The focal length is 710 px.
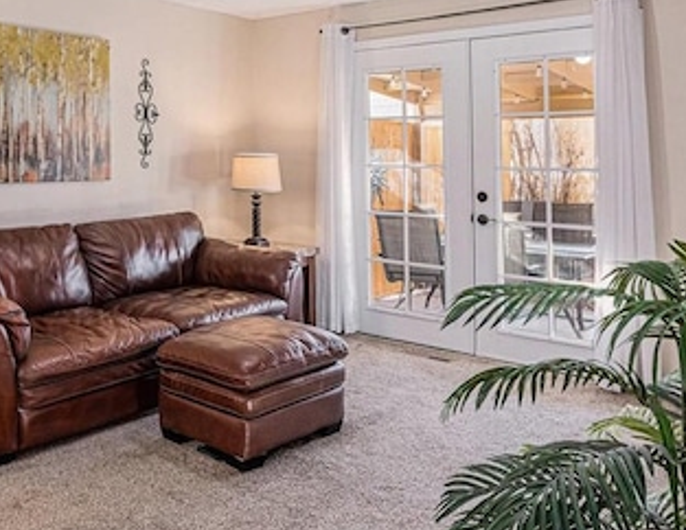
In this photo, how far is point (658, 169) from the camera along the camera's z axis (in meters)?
4.17

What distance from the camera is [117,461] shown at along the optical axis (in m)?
3.20

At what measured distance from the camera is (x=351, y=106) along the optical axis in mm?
5338

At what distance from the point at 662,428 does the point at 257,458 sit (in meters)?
2.31

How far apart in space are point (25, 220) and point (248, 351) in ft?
6.73

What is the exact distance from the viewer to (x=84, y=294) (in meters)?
4.16

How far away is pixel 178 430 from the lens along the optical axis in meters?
3.34

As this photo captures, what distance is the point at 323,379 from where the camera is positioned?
3.44 m

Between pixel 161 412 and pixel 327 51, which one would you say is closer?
pixel 161 412

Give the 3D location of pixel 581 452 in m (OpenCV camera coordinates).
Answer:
(0.36, 0.28, 1.15)

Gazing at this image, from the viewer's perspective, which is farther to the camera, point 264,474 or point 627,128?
point 627,128

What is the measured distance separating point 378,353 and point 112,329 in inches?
78.8

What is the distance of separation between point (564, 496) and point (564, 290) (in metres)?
0.31

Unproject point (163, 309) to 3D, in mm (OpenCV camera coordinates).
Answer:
(-1007, 237, 3983)

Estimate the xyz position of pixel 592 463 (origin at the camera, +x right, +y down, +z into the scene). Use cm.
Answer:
(36, 28, 112)

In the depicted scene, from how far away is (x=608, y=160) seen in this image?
13.8 feet

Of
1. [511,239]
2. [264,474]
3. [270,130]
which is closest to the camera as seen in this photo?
[264,474]

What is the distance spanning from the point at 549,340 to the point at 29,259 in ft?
10.5

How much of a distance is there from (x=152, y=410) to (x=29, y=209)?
158 cm

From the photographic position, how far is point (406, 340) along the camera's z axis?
17.5 feet

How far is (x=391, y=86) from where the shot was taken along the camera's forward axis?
520 centimetres

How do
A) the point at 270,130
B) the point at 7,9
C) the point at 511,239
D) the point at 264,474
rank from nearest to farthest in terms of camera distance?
the point at 264,474 → the point at 7,9 → the point at 511,239 → the point at 270,130
